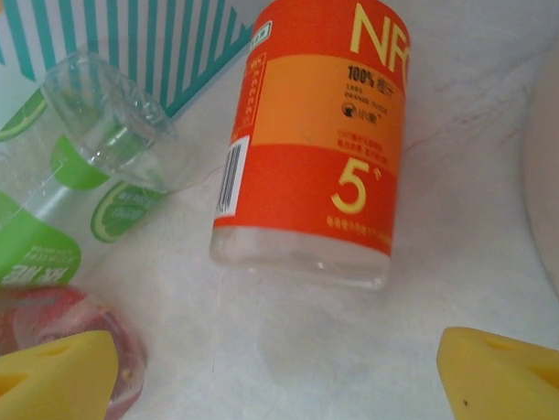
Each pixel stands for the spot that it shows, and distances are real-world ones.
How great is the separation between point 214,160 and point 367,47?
9.6 centimetres

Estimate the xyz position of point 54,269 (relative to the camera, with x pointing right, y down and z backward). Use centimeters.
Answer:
(-9.7, 2.6, -15.1)

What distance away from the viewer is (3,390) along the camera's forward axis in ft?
0.228

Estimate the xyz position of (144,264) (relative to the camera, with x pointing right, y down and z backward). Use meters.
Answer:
(-0.068, 0.027, -0.177)

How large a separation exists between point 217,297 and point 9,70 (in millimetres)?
125

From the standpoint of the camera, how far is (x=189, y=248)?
17.1 centimetres

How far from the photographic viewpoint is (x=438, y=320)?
0.444 ft

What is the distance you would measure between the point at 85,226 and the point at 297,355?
103 millimetres

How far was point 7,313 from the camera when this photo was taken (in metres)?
0.131

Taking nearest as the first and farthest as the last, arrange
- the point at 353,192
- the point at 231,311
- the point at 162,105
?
the point at 353,192 < the point at 231,311 < the point at 162,105

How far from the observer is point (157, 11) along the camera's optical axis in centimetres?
15.5

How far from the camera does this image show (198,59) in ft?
0.604

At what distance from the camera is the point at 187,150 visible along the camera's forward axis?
0.583 feet

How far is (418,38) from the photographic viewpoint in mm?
156

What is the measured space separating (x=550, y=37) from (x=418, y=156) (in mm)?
66

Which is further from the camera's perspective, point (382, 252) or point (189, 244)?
point (189, 244)

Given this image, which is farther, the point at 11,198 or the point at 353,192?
the point at 11,198

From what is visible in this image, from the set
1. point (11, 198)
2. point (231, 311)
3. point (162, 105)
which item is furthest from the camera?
point (162, 105)

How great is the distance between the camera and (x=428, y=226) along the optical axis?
14.2 centimetres

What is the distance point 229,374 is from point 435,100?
0.478 feet

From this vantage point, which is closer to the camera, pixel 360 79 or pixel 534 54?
pixel 360 79

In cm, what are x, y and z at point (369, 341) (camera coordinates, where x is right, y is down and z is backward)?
(3.5, 5.2, -14.1)

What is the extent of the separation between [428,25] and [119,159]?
0.142m
